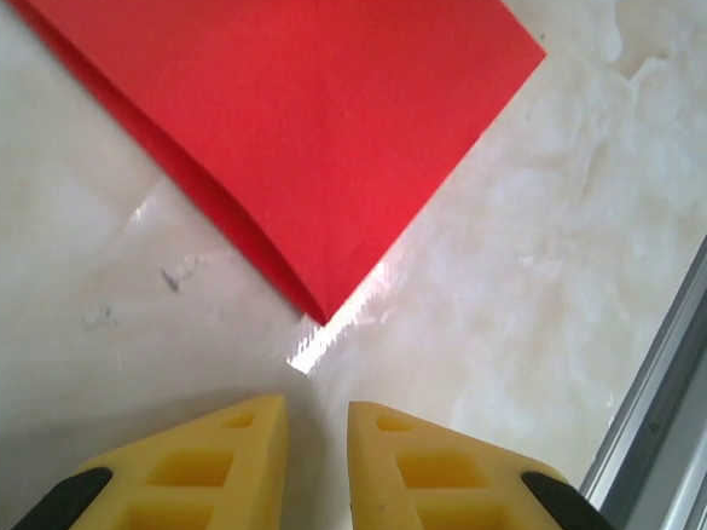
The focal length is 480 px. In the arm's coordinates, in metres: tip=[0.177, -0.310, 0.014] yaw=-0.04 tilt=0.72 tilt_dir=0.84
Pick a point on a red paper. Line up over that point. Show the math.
Red paper: at (308, 92)
Spot straight below the gripper: (304, 415)
Offset right in the image: about 0.000 m
Offset up in the image: about 0.069 m
Image right, in the arm's axes = (cos(yaw), sin(yaw)) = (cos(-0.04), sin(-0.04)) = (0.999, -0.040)
Image up, in the arm's axes = (-sin(yaw), cos(yaw)) = (0.040, 0.999)
Move = offset right * image right + offset up * image up = 0.000 * (0.999, -0.040) + 0.069 * (0.040, 0.999) = (0.003, 0.069) m
Target = tip + move = (0.177, -0.310) + (0.003, 0.069) = (0.180, -0.241) m
Distance to move = sqrt(0.003^2 + 0.069^2) = 0.069 m
Lined up before the move (within 0.02 m)? 0.069 >= 0.02, so no
